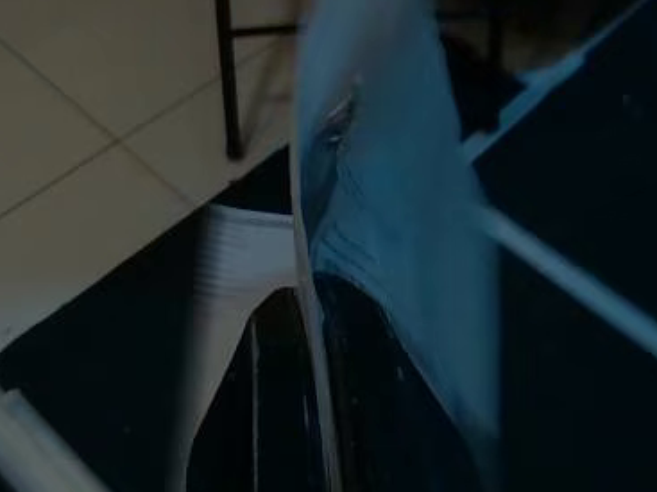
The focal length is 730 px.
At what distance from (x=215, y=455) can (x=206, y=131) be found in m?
0.960

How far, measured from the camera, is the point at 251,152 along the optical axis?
986 millimetres

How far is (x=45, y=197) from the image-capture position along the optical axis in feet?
2.985

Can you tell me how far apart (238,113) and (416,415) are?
98.3 cm

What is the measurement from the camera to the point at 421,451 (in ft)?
0.241

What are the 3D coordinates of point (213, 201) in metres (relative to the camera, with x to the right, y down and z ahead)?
(-0.150, -0.057, 0.930)

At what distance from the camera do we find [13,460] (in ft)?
2.343

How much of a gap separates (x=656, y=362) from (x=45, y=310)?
698mm

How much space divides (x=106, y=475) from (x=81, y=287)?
0.756ft

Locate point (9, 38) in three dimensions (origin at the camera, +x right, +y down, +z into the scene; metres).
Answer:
(-0.501, -0.326, 1.078)

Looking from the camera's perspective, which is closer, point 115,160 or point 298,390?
point 298,390

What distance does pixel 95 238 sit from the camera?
0.882m

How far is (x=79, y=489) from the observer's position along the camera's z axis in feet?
2.293

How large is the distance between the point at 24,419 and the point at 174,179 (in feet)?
1.179

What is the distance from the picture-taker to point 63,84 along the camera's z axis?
103.0 cm

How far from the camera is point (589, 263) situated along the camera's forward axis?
93.6 centimetres

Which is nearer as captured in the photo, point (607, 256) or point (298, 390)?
point (298, 390)

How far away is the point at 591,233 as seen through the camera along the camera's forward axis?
3.163ft

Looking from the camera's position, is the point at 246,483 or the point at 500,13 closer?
the point at 246,483

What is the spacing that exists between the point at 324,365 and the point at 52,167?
3.093ft

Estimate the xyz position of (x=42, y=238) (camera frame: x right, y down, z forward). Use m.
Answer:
(-0.358, -0.008, 0.874)
